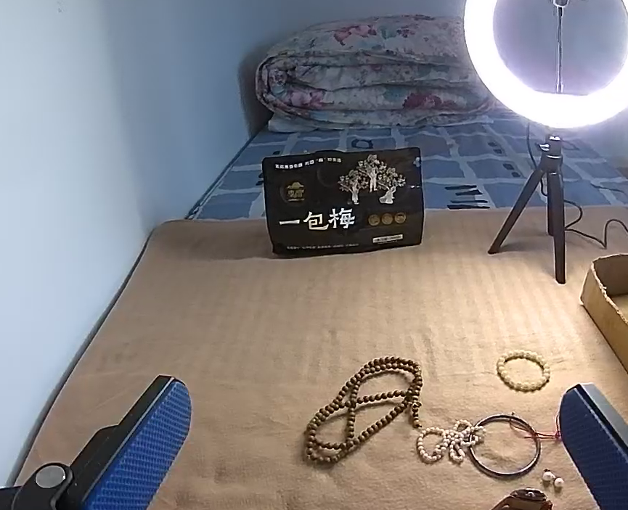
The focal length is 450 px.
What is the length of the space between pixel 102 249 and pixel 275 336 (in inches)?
12.15

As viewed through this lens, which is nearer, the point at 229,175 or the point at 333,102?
the point at 229,175

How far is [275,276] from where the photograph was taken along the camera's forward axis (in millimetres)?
650

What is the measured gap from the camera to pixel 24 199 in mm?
458

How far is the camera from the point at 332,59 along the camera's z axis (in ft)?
3.94

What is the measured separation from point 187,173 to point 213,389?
0.58 metres

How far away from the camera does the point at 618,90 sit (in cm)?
45.4

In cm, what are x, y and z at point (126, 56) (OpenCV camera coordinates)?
(-32.7, -33.1, 66.1)

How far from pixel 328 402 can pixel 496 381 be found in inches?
7.02

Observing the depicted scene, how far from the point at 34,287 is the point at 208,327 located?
0.23 metres

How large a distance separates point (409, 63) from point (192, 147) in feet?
2.20

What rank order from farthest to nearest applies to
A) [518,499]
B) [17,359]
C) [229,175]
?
[229,175] > [17,359] > [518,499]

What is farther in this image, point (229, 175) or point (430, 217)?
point (229, 175)

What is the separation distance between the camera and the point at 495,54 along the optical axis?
485mm

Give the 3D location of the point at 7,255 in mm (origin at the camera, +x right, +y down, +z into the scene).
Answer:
(-357, 0, 430)

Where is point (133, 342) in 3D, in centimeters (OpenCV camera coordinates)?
(-23.9, 11.2, 54.8)

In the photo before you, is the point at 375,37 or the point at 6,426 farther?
the point at 375,37

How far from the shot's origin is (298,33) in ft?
3.99

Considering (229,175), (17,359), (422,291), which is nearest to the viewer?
(17,359)

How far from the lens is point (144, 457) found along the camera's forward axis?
8.9 centimetres

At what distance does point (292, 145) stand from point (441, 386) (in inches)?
36.53

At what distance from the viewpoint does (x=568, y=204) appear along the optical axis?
77.0 centimetres

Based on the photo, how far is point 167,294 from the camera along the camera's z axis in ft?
2.08
